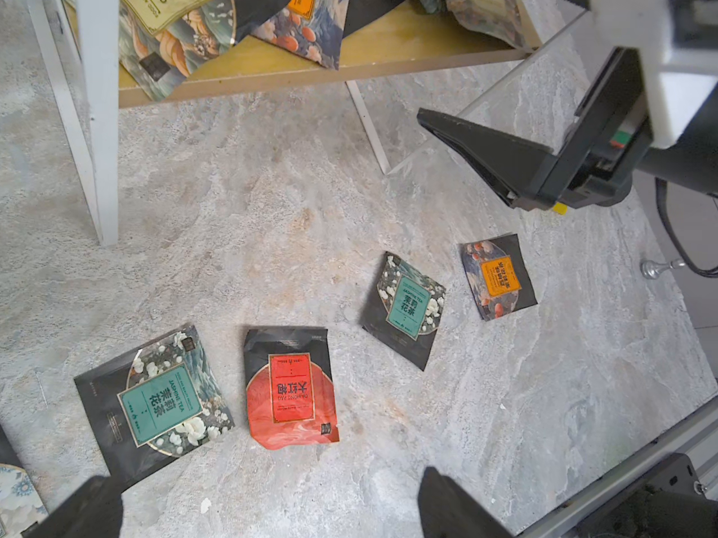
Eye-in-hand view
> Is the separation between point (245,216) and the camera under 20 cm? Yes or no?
No.
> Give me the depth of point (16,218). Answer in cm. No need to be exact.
22
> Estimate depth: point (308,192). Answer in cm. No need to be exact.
35
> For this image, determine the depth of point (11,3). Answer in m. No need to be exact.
0.25
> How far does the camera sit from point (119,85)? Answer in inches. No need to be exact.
5
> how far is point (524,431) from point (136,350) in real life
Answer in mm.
379
